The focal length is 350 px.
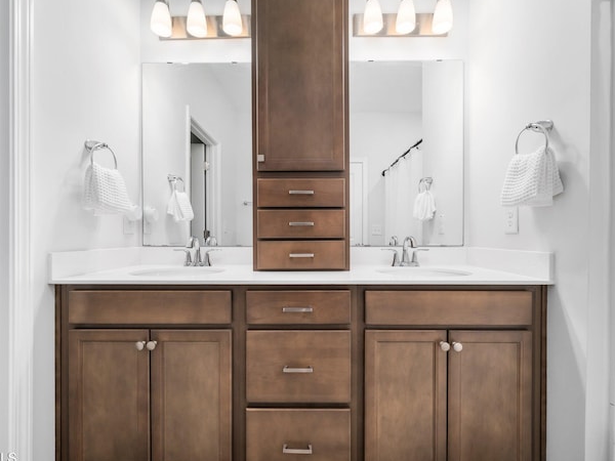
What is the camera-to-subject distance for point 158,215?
1.98 meters

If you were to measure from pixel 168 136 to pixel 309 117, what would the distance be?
0.87m

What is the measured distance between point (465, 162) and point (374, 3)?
101cm

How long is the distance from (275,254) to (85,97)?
3.63ft

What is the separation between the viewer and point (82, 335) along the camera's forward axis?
131 cm

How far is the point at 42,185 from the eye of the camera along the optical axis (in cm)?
133

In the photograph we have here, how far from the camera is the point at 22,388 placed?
1.23 meters

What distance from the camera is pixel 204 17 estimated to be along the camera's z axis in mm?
1977

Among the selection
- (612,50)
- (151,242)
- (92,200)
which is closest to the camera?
(612,50)

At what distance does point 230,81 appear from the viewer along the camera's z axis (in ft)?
6.50

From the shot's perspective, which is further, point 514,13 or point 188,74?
point 188,74

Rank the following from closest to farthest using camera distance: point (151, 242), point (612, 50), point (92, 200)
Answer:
point (612, 50) < point (92, 200) < point (151, 242)

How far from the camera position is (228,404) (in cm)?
129

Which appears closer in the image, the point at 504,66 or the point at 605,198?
the point at 605,198

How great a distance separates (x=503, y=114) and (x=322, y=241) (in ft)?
3.38

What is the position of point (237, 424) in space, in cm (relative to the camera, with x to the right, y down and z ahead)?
(-27, 74, 130)

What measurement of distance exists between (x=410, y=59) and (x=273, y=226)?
1230 millimetres

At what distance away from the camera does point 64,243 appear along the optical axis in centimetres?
143

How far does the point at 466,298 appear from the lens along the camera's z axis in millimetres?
1303

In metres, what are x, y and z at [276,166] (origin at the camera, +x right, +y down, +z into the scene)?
(-0.15, -0.31, 1.67)

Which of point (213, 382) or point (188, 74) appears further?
point (188, 74)

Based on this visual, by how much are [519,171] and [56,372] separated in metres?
1.93

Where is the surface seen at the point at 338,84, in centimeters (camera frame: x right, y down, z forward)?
(15, -69, 165)
